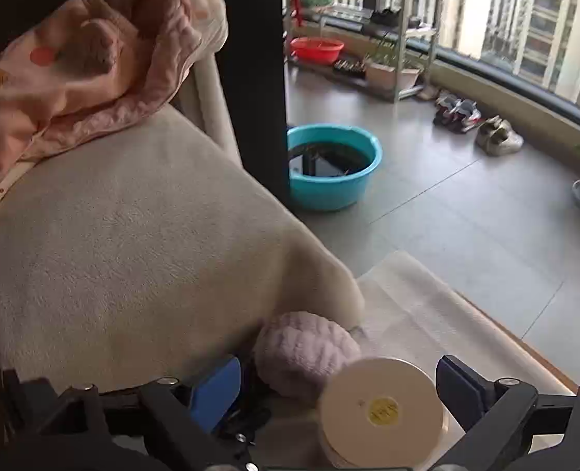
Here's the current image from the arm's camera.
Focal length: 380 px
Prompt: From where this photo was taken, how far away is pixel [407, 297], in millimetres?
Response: Its depth is about 371 mm.

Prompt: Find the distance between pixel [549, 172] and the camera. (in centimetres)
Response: That's 144.8 cm.

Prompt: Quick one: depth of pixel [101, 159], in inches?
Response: Estimated at 13.2 in.

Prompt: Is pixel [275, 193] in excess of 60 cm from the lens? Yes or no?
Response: Yes

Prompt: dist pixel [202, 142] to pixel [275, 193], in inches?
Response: About 28.7 in.

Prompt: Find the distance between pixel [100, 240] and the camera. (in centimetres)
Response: Depth: 25.3 cm.

